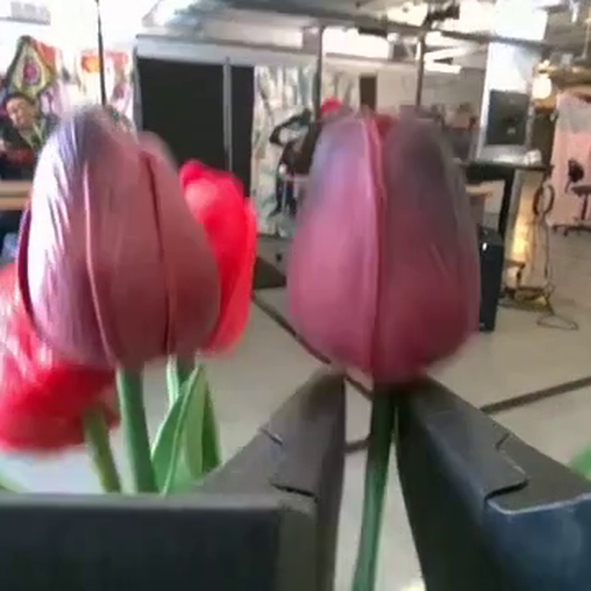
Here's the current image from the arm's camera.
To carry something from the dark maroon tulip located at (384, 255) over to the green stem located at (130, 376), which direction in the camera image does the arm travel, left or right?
left
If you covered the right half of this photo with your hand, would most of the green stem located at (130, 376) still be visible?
yes
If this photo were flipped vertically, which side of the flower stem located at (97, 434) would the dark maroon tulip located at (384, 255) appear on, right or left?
right
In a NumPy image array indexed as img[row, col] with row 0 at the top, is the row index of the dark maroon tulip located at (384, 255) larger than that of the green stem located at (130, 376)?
no
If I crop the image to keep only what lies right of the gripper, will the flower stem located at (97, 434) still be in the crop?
no
